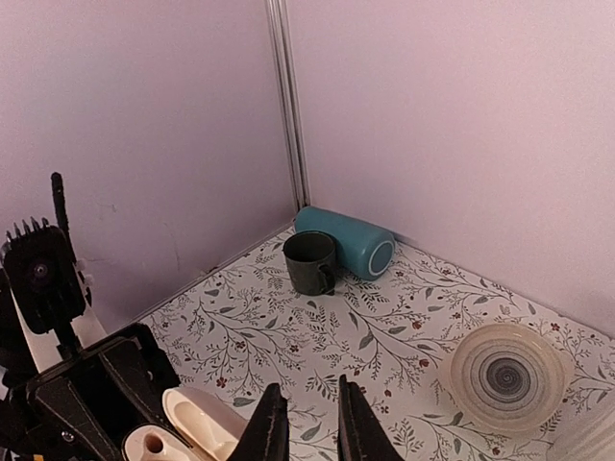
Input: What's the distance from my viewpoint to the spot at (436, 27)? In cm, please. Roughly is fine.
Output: 41
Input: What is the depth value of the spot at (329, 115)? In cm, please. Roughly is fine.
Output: 68
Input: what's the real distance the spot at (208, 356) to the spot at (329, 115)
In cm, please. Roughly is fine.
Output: 53
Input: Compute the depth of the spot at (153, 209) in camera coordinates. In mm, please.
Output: 602
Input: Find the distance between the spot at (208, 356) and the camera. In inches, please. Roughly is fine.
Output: 19
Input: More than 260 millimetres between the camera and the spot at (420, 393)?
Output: Yep
